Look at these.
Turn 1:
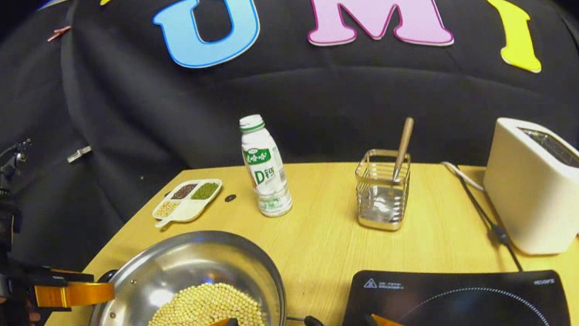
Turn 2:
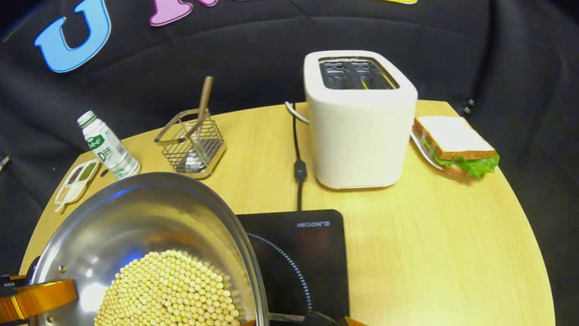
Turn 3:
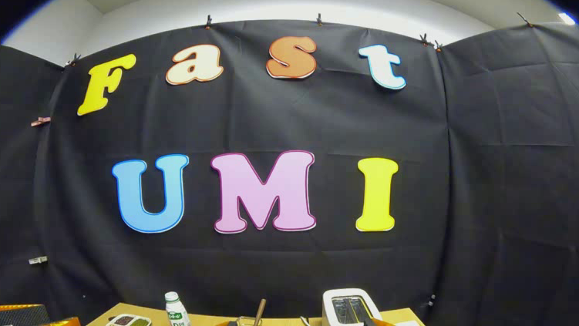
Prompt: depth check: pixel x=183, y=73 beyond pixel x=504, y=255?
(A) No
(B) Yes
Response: B

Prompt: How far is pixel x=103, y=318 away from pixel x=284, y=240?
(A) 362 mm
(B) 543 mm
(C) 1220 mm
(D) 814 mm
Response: D

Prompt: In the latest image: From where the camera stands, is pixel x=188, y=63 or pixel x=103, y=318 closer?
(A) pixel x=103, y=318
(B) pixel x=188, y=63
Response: A

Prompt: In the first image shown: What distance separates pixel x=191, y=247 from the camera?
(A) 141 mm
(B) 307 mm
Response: B

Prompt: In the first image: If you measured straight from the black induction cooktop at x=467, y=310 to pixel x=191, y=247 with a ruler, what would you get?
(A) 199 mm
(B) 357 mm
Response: B

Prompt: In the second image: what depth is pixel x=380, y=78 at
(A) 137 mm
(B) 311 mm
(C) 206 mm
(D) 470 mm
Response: B

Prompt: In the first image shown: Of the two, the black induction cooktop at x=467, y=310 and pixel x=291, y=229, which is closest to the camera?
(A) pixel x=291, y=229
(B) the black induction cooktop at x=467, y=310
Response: B

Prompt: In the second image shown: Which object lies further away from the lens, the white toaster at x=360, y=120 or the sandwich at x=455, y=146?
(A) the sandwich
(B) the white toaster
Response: A

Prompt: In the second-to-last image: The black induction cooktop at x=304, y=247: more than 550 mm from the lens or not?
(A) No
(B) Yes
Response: A

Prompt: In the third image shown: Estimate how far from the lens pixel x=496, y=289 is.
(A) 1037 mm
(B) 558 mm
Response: B

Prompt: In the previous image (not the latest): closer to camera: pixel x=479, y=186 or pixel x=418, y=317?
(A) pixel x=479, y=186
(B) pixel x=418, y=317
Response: B

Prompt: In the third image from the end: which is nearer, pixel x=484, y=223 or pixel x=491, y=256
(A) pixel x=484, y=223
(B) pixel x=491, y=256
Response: B

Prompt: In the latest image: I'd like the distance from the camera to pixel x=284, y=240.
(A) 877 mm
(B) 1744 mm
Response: A

